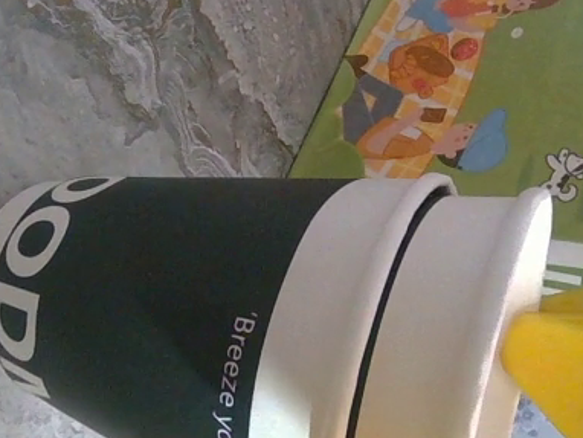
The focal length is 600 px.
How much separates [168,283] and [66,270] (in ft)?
0.104

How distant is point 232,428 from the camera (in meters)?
0.098

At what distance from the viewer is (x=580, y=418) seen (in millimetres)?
140

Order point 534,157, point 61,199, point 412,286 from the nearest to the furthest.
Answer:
1. point 412,286
2. point 61,199
3. point 534,157

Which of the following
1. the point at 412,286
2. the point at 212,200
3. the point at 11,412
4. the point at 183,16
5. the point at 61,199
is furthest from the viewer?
the point at 183,16

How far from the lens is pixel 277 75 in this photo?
0.948 feet

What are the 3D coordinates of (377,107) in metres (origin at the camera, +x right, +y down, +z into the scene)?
(0.044, -0.057, 0.314)

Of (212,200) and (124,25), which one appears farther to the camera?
(124,25)

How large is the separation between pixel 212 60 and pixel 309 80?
0.079 metres

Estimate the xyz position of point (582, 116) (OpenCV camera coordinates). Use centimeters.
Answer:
(12.3, -4.3, 26.6)

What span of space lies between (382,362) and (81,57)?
14.9cm

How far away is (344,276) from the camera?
0.094m

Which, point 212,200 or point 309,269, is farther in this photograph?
point 212,200

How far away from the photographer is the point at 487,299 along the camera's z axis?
3.52 inches

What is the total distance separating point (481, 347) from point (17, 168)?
0.145 metres

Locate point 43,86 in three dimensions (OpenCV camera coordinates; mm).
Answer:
(-76, -41, 180)

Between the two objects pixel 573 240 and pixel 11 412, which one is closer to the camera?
pixel 11 412

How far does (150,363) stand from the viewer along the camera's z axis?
0.356 feet

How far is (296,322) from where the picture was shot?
0.305 feet

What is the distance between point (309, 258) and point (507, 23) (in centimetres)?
25.9

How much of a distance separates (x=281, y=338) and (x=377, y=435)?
20 millimetres

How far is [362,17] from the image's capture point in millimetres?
357

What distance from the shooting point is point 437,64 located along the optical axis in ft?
1.035
